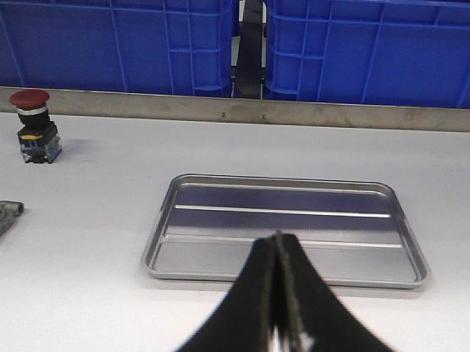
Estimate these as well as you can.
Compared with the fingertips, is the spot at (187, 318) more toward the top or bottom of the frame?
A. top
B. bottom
B
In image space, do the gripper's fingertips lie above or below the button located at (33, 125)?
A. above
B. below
B
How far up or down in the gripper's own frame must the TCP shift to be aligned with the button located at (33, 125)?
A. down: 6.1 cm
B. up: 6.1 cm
A
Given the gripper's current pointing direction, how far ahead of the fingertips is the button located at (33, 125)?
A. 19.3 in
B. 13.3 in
B
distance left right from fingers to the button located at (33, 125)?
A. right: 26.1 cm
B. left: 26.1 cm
B
